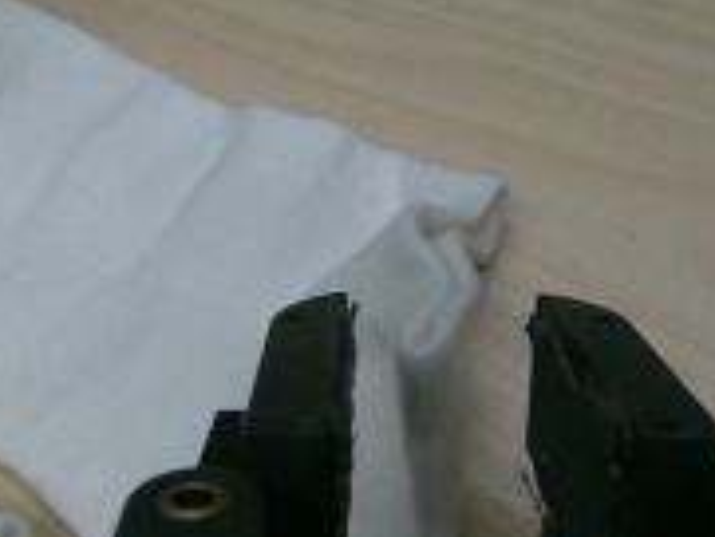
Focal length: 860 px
Which is nearer in depth, the spot at column 25, row 92 or the spot at column 697, row 187? Answer in a sentence. Answer: The closer one is the spot at column 697, row 187.
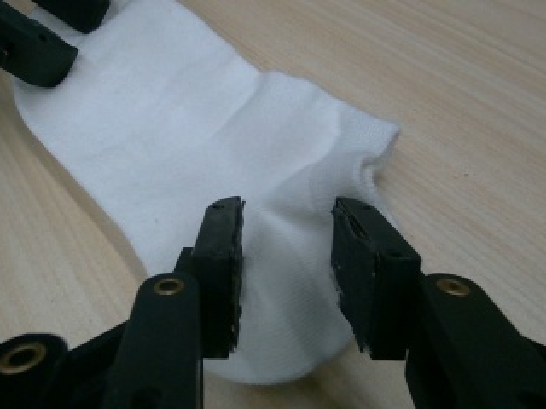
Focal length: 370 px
Which is nearer in depth, the spot at column 536, row 372 or the spot at column 253, row 305? Answer in a sentence. Answer: The closer one is the spot at column 536, row 372.
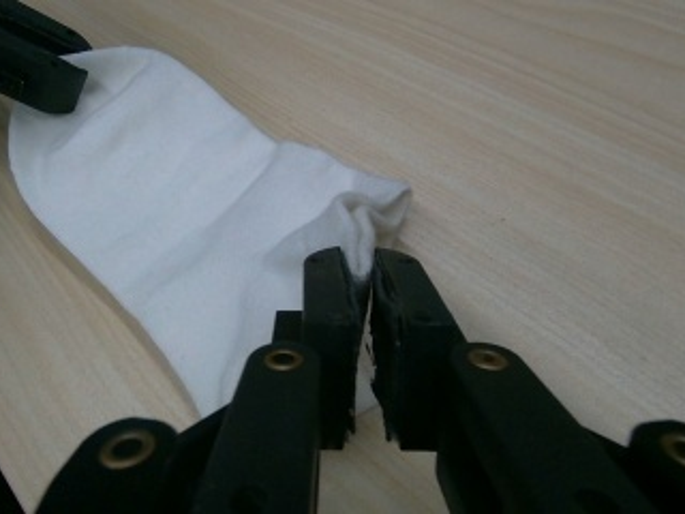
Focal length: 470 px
Which is nearer in depth, the spot at column 112, row 435 or the spot at column 461, row 155? Answer in a sentence. Answer: The closer one is the spot at column 112, row 435.
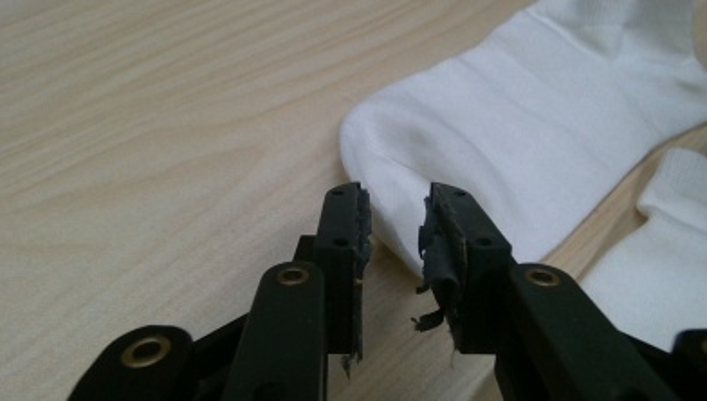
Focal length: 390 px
Which is nearer in depth, the spot at column 229, row 315 or the spot at column 661, row 26? Answer in a sentence. Answer: The closer one is the spot at column 229, row 315.
